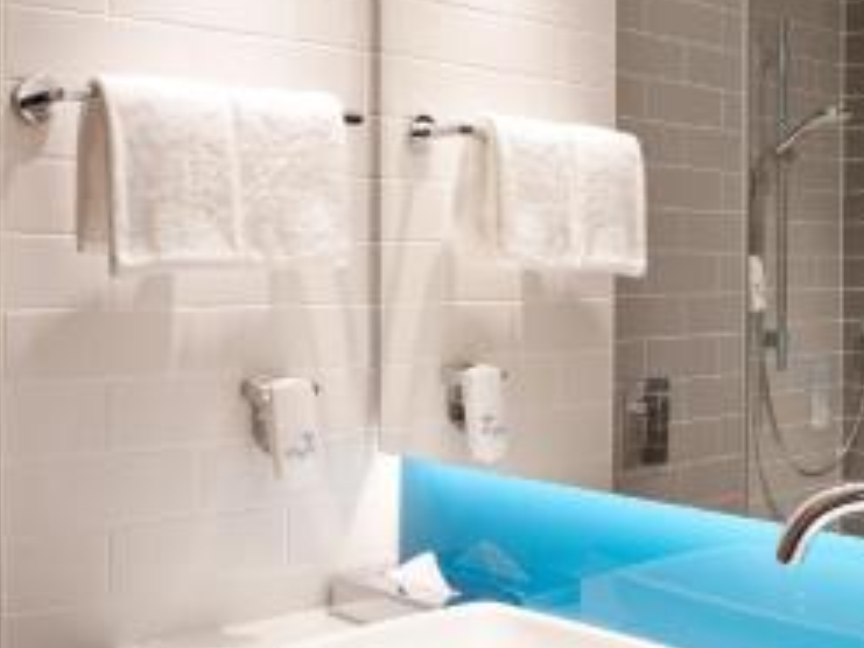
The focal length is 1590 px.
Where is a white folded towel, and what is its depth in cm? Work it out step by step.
Location: (211, 176)
Edge pixels: (78, 169), (348, 180)
Apparent span = sqrt((348 - 78)**2 + (180 - 169)**2) = 270 px
Physical span ~ 36.7 cm
Depth = focal length * physical span / apparent span = 1590 * 36.7 / 270 = 216.1 cm
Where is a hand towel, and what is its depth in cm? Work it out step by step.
Location: (159, 176)
Edge pixels: (141, 78), (176, 264)
Apparent span = sqrt((176 - 141)**2 + (264 - 78)**2) = 189 px
Physical span ~ 25.2 cm
Depth = focal length * physical span / apparent span = 1590 * 25.2 / 189 = 212.0 cm
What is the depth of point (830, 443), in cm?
198.4
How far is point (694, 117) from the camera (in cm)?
211.9
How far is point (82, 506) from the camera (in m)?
2.198
